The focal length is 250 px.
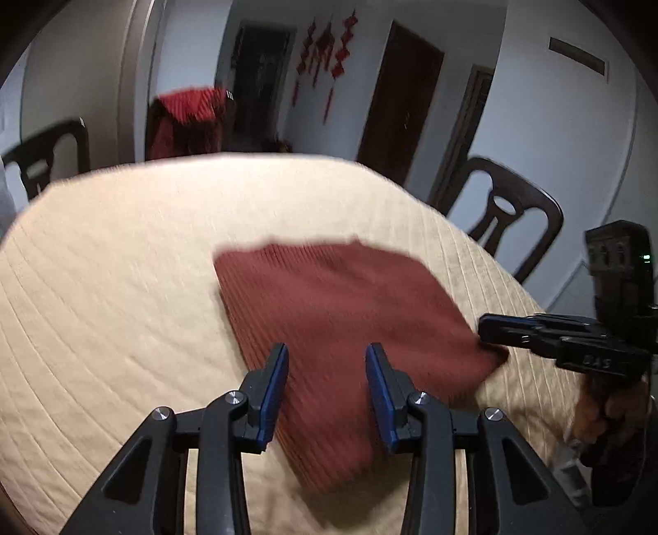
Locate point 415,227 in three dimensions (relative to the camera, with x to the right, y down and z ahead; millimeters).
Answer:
(157, -95, 410)

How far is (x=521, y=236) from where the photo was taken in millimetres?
595

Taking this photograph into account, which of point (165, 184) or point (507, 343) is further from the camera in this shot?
point (165, 184)

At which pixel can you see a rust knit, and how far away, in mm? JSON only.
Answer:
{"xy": [329, 313], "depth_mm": 169}

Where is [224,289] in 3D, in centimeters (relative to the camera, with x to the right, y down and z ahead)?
(-8.0, 0.5, 18.9)

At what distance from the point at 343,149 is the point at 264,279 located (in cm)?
249.9

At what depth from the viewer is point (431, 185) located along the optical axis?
2664mm

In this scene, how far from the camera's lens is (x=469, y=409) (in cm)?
17.0

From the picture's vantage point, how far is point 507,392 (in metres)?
0.186

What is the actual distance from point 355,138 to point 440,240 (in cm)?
219.3

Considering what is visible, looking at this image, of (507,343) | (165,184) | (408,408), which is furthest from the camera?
(165,184)

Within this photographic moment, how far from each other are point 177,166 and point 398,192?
49.7cm

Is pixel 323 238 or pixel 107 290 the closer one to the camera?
pixel 107 290

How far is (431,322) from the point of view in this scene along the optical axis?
178 millimetres

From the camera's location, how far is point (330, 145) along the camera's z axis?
2.375m

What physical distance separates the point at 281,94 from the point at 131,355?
3.611 m

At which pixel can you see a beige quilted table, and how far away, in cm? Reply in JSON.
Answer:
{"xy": [123, 268], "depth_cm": 20.6}

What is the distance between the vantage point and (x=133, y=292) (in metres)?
0.189

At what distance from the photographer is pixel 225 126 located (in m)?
0.814
